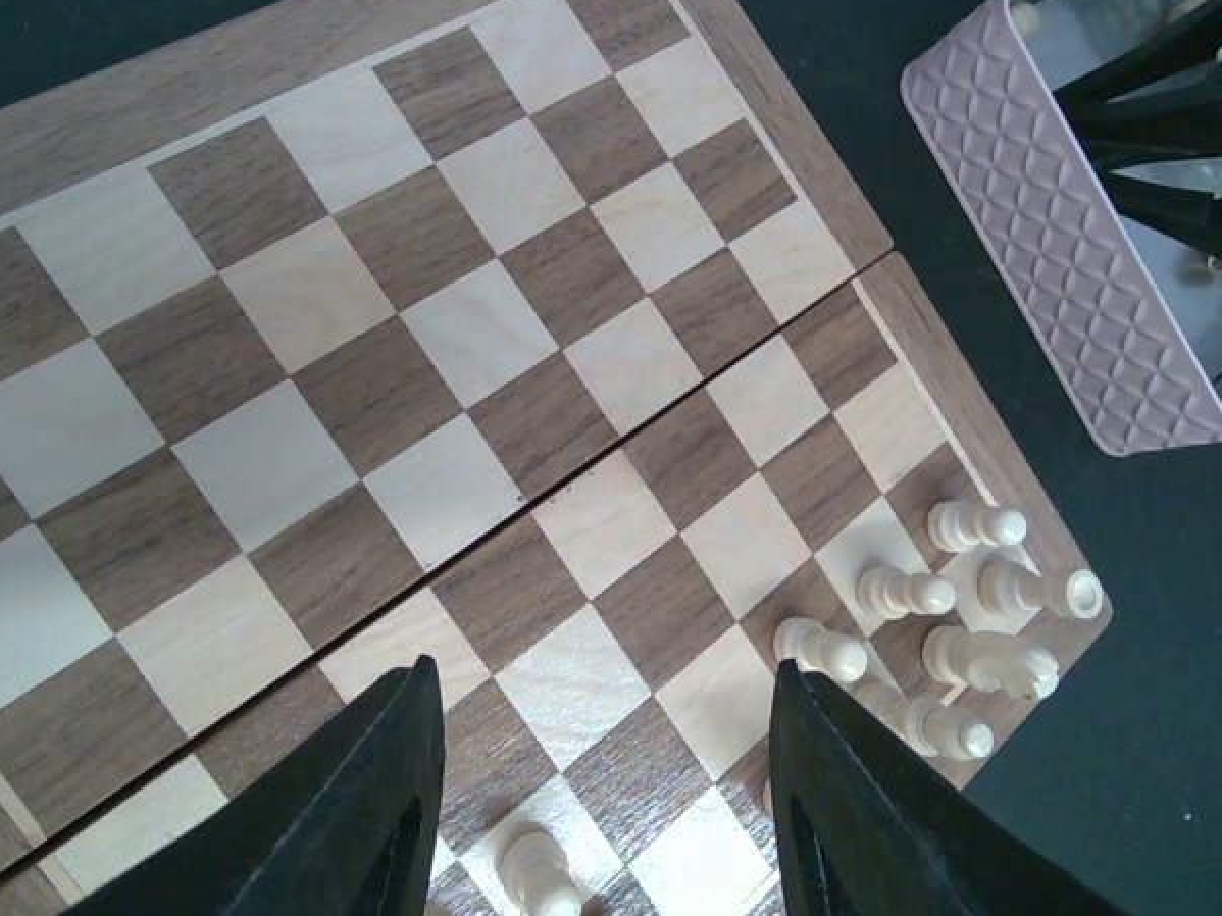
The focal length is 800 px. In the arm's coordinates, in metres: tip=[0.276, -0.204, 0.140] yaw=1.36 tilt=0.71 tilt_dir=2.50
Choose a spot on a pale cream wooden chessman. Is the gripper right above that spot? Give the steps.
Pale cream wooden chessman: pixel (984, 659)
Going straight down, the gripper lands at: (467, 647)
Gap right in the picture ≈ 0.136 m
Gap up in the picture ≈ -0.005 m
Picture right, in the arm's axes = (cos(yaw), sin(yaw)) = (cos(1.36), sin(1.36)) = (0.209, 0.978)
Picture up, in the arm's axes = (-sin(yaw), cos(yaw)) = (-0.978, 0.209)
Move = gap right × picture right + gap up × picture up = 0.136 × (0.209, 0.978) + (-0.005) × (-0.978, 0.209) = (0.033, 0.132) m
Target = tip + move = (0.276, -0.204) + (0.033, 0.132) = (0.309, -0.072) m
Distance to move = √(0.033² + 0.132²) = 0.136 m
Lined up (within 0.02 m)? 0.136 ≥ 0.02, so no
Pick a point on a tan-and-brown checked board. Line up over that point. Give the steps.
Tan-and-brown checked board: pixel (500, 262)
Going straight down, the gripper lands at: (467, 647)
Gap right in the picture ≈ 0.006 m
Gap up in the picture ≈ 0.098 m
Picture right, in the arm's axes = (cos(yaw), sin(yaw)) = (cos(1.36), sin(1.36)) = (0.209, 0.978)
Picture up, in the arm's axes = (-sin(yaw), cos(yaw)) = (-0.978, 0.209)
Move = gap right × picture right + gap up × picture up = 0.006 × (0.209, 0.978) + 0.098 × (-0.978, 0.209) = (-0.095, 0.026) m
Target = tip + move = (0.276, -0.204) + (-0.095, 0.026) = (0.181, -0.178) m
Distance to move = √((-0.095)² + 0.026²) = 0.098 m
Already lined up (within 0.02 m)? 0.098 ≥ 0.02, so no
